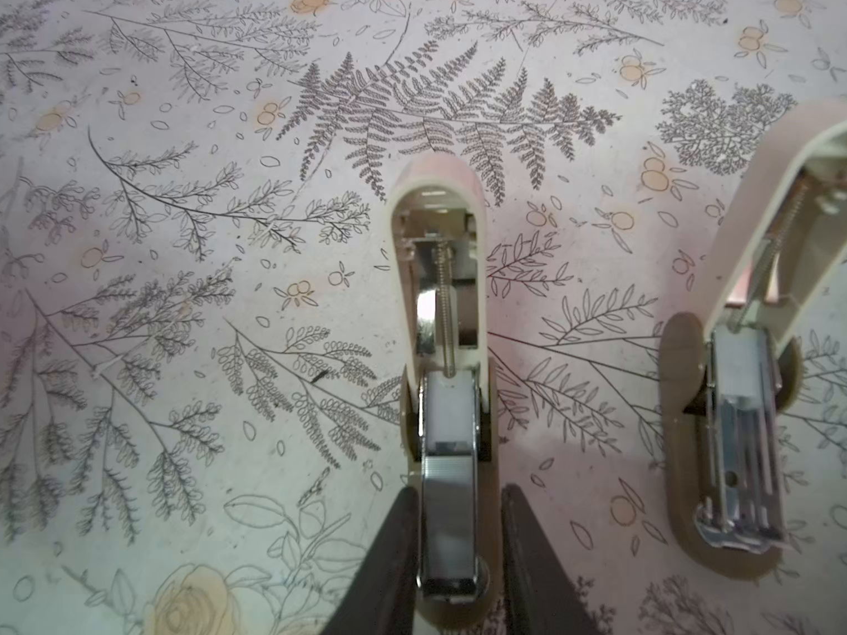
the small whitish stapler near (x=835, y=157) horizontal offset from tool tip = 7.8cm to the right
